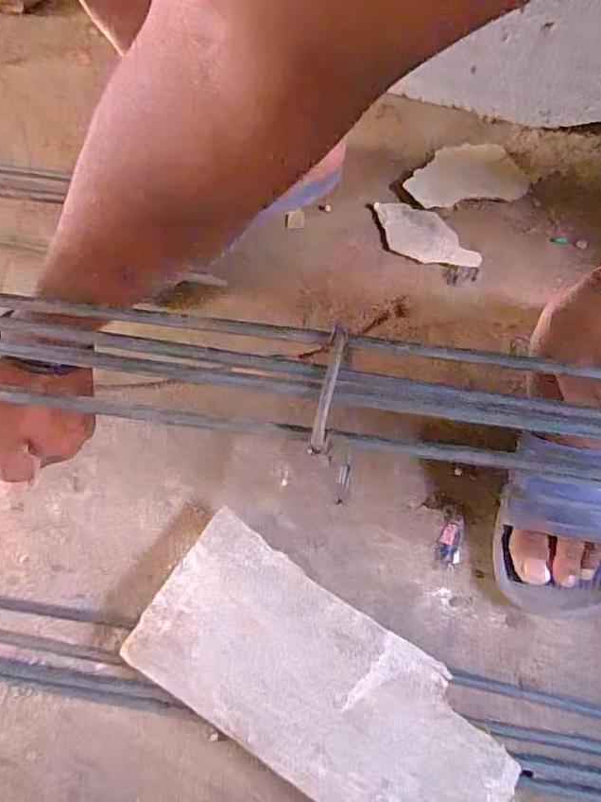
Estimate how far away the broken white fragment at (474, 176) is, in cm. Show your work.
Edges: (402, 186), (525, 173)
Actual size ≈ 12.6 cm
Size in the image = √((525 - 402)² + (186 - 173)²) = 124 px
Focal length ≈ 540 px
Distance = focal length · actual size / size in the image = 540 · 12.6 / 124 = 54.9 cm
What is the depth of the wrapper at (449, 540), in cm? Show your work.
Edges: (452, 521), (445, 565)
Actual size ≈ 3.5 cm
Size in the image = √((452 - 445)² + (565 - 521)²) = 45 px
Distance = focal length · actual size / size in the image = 540 · 3.5 / 45 = 42.0 cm
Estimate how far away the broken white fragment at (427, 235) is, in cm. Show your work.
Edges: (379, 225), (481, 256)
Actual size ≈ 10.2 cm
Size in the image = √((481 - 379)² + (256 - 225)²) = 107 px
Distance = focal length · actual size / size in the image = 540 · 10.2 / 107 = 51.5 cm
